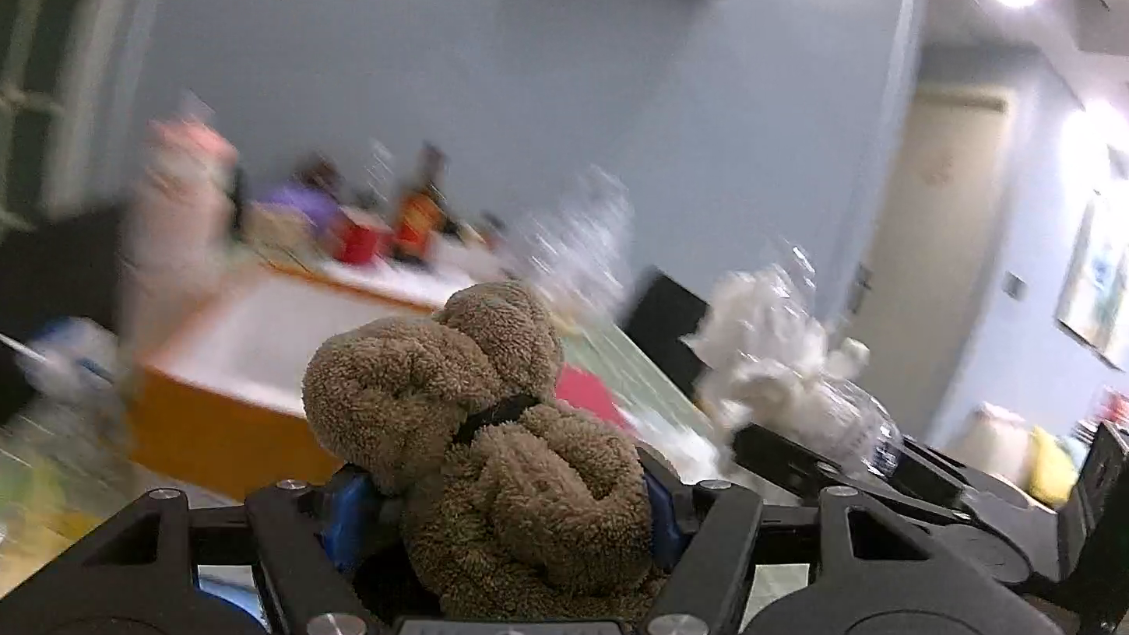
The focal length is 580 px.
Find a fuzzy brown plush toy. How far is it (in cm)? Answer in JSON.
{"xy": [525, 516], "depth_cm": 11.3}
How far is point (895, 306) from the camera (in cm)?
246.5
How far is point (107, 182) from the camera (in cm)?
114.1
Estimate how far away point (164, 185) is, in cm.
36.0
